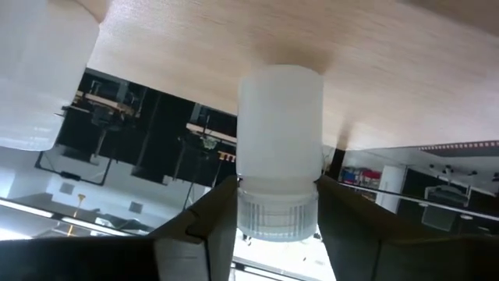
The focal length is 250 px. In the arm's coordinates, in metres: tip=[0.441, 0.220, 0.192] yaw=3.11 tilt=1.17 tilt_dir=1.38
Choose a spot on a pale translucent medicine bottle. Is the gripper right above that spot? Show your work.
Pale translucent medicine bottle: at (278, 148)
Where the gripper would land: (311, 86)
Error right in the picture: about -0.005 m
Error up in the picture: about 0.015 m (measured parallel to the ground, though from here the point appears below the landing spot)
Picture right, in the arm's axes = (cos(yaw), sin(yaw)) = (cos(3.11), sin(3.11)) = (-1.000, 0.032)
Picture up, in the arm's axes = (-sin(yaw), cos(yaw)) = (-0.032, -1.000)
Move = error right * picture right + error up * picture up = -0.005 * (-1.000, 0.032) + 0.015 * (-0.032, -1.000) = (0.005, -0.015) m
Target = tip + move = (0.441, 0.220) + (0.005, -0.015) = (0.446, 0.205) m
Distance to move = sqrt(0.005^2 + (-0.015)^2) = 0.016 m
Lined up (within 0.02 m)? 0.016 < 0.02, so yes
